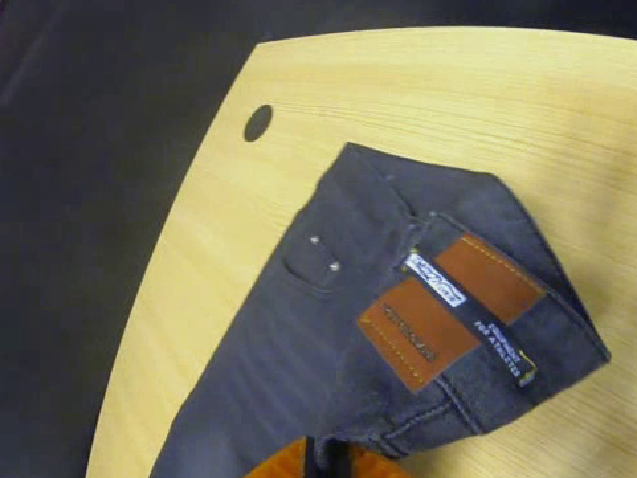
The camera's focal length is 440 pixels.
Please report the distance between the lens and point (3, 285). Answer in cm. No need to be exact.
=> Looks like 49 centimetres.
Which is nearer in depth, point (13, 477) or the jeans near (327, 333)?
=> The jeans near (327, 333) is closer.
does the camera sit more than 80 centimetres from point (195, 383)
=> no
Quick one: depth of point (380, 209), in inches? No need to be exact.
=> It's roughly 12 inches from the lens.
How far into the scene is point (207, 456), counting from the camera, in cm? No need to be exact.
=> I'd say 37 centimetres.
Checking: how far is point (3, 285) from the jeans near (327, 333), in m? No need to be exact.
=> 0.51 metres
